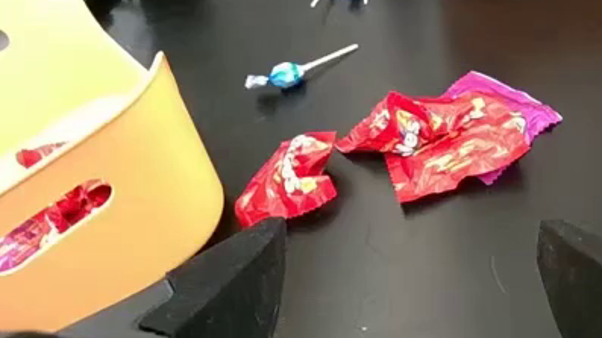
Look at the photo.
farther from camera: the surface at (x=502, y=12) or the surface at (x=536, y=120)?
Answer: The surface at (x=502, y=12).
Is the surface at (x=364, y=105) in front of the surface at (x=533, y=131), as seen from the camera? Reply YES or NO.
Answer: NO.
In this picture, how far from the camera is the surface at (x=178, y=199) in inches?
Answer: 11.2 inches.
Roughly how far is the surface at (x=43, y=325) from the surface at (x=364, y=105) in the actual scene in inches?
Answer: 9.4 inches.
